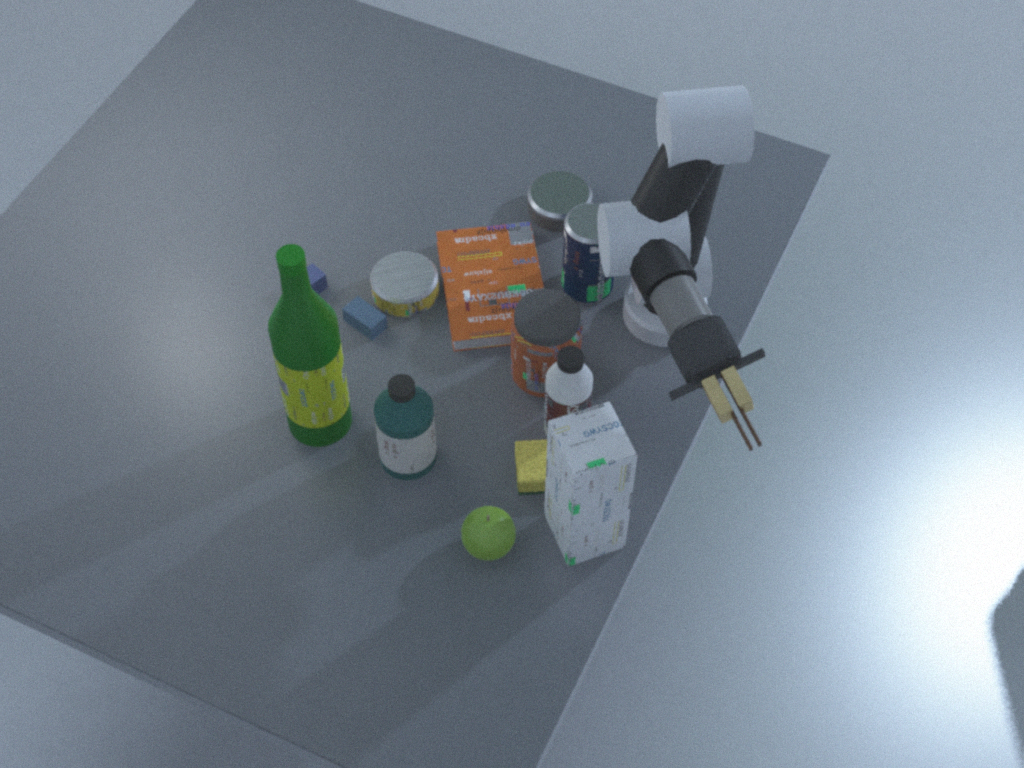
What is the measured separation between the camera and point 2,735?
214.3cm

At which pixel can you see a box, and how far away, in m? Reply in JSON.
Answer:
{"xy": [589, 482], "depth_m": 1.495}

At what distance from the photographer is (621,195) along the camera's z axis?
195.5 centimetres

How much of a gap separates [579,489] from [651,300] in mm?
208

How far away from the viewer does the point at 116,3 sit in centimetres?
308.7

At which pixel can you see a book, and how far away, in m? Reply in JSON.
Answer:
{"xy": [486, 281], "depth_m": 1.839}

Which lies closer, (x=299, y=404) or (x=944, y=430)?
(x=299, y=404)

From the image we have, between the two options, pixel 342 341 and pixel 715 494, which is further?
pixel 715 494

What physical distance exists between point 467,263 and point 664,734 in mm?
781

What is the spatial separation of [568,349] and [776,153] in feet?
1.811

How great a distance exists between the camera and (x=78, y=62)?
298.1 cm

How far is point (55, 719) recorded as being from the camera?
215.8 cm

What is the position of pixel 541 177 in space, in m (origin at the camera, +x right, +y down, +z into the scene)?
(0.039, -0.272, 1.926)

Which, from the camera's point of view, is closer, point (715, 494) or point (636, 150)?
point (636, 150)

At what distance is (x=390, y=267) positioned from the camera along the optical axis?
6.018ft

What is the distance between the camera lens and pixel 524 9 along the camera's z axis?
308.2 cm

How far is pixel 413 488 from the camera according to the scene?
66.40 inches

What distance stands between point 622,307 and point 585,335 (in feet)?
0.215

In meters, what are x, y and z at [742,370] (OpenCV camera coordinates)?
(0.400, -0.023, 2.535)
